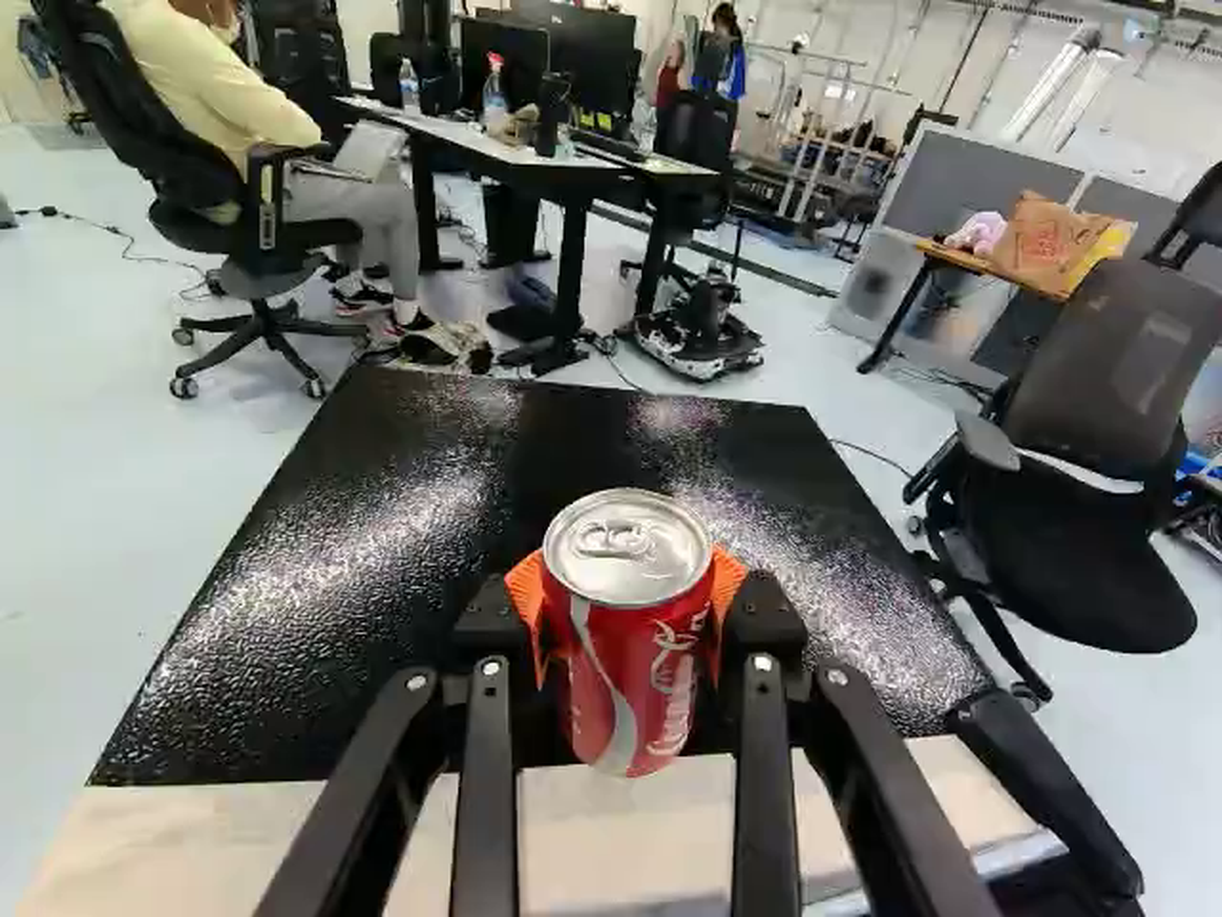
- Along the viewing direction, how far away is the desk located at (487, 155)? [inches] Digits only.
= 55.7
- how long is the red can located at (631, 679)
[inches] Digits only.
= 4.2
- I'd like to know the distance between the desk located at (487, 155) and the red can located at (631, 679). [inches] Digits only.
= 68.0
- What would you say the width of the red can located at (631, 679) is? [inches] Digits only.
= 1.8
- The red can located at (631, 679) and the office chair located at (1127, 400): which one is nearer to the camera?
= red can
